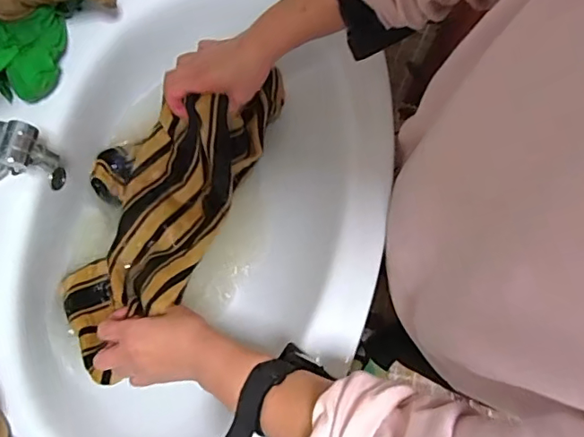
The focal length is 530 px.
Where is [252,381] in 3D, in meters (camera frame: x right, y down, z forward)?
(-0.032, 0.132, 0.433)

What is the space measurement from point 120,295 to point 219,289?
12.2 centimetres

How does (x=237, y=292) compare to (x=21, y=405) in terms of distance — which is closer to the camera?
(x=21, y=405)

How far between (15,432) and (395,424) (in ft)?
1.33

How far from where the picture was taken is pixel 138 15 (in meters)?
0.66

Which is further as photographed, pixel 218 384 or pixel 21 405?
pixel 21 405

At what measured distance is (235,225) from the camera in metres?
0.70

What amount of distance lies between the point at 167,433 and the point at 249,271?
207mm

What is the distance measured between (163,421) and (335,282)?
0.820 ft

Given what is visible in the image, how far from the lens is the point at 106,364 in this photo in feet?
1.75

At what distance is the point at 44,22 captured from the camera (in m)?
0.59

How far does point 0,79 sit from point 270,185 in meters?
0.34

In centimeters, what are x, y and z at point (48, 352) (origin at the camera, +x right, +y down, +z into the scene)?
(-28.4, 15.6, 62.3)

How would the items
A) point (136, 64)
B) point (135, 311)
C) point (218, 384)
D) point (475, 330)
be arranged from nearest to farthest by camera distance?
point (475, 330) < point (218, 384) < point (135, 311) < point (136, 64)

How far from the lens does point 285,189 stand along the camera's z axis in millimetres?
693

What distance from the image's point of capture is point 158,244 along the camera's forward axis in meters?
0.62

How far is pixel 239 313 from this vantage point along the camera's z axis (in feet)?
2.13

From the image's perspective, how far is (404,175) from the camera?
546mm

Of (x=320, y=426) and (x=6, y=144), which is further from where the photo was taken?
(x=6, y=144)

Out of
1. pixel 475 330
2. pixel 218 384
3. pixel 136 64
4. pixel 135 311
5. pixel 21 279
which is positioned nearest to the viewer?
pixel 475 330

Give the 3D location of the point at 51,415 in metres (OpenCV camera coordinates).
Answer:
(-0.260, 0.214, 0.578)

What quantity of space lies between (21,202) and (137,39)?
24.6 cm

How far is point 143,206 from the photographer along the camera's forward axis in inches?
25.35
